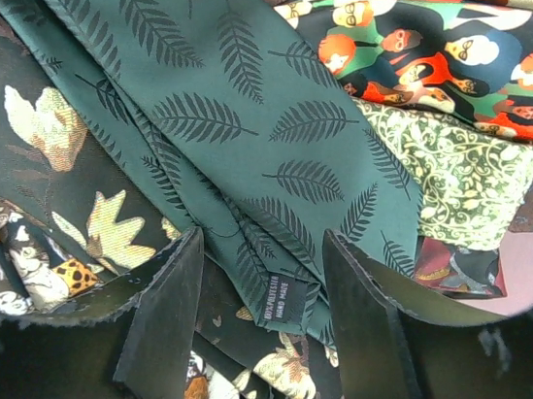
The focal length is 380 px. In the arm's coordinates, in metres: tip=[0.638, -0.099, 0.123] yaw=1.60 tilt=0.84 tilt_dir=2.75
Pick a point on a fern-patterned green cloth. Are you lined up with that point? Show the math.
Fern-patterned green cloth: pixel (238, 137)
Going straight down, the gripper lands at: (262, 235)
Offset right in the image: about -0.008 m
Offset up in the image: about 0.038 m
Image right, in the arm's axes = (cos(yaw), sin(yaw)) = (cos(1.60), sin(1.60)) = (-0.029, 1.000)
Image up, in the arm's axes = (-sin(yaw), cos(yaw)) = (-1.000, -0.029)
Move = offset right * image right + offset up * image up = -0.008 * (-0.029, 1.000) + 0.038 * (-1.000, -0.029) = (-0.038, -0.009) m
New position = tip + move = (0.638, -0.099) + (-0.038, -0.009) = (0.600, -0.108) m
Distance to move = sqrt((-0.038)^2 + (-0.009)^2) = 0.039 m
Lined up (within 0.02 m)? 0.039 >= 0.02, so no
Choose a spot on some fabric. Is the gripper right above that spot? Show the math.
Fabric: pixel (415, 43)
Going straight down, the gripper lands at: (262, 235)
Offset right in the image: about 0.069 m
Offset up in the image: about 0.078 m
Image right, in the arm's axes = (cos(yaw), sin(yaw)) = (cos(1.60), sin(1.60)) = (-0.029, 1.000)
Image up, in the arm's axes = (-sin(yaw), cos(yaw)) = (-1.000, -0.029)
Move = offset right * image right + offset up * image up = 0.069 * (-0.029, 1.000) + 0.078 * (-1.000, -0.029) = (-0.080, 0.067) m
New position = tip + move = (0.638, -0.099) + (-0.080, 0.067) = (0.558, -0.032) m
Distance to move = sqrt((-0.080)^2 + 0.067^2) = 0.104 m
Lined up (within 0.02 m)? 0.104 >= 0.02, so no
